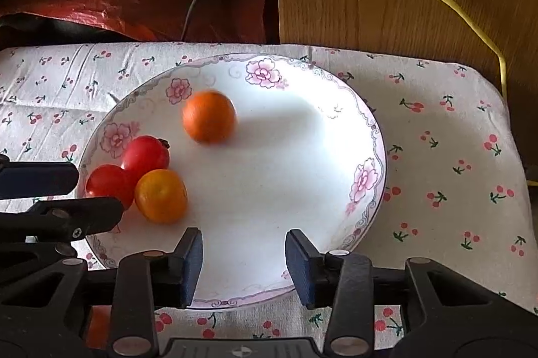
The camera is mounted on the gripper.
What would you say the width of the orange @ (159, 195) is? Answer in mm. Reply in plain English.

The orange @ (159, 195): about 29 mm.

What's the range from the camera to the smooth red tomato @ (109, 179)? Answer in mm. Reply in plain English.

That's 195 mm.

